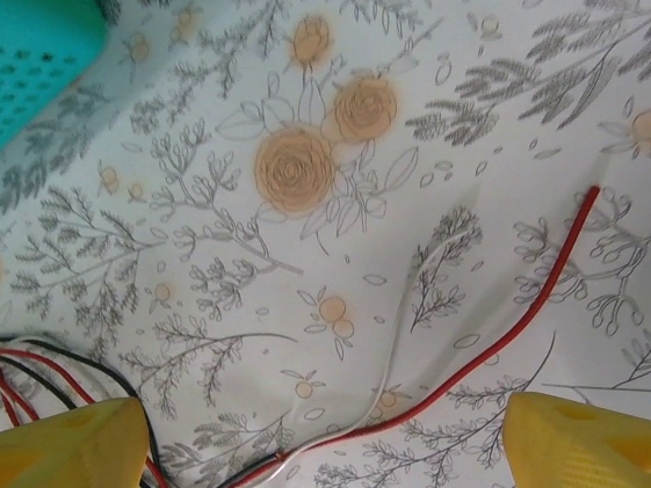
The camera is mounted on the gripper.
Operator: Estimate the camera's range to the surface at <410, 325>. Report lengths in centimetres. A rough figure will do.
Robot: Around 19 cm.
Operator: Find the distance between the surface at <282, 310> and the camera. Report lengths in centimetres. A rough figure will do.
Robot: Around 21 cm.
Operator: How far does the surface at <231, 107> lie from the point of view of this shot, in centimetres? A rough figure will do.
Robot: Around 21 cm.
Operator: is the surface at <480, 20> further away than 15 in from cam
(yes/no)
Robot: No.
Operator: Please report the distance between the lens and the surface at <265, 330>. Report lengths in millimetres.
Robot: Around 217 mm.
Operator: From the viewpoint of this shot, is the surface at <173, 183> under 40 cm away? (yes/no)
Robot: Yes.
